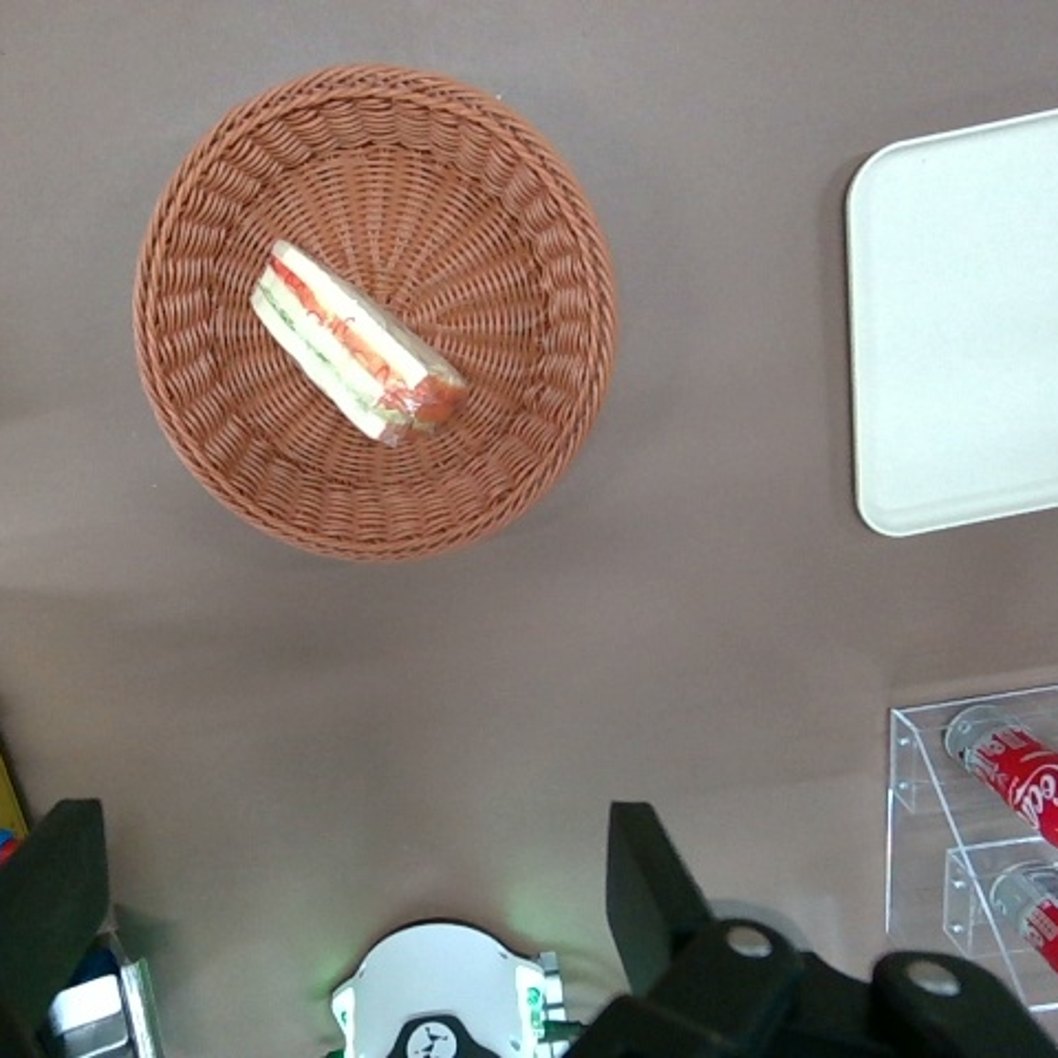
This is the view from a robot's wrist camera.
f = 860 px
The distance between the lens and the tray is 57.1 centimeters.
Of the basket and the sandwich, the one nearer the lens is the sandwich.
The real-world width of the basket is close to 29.0 centimeters.
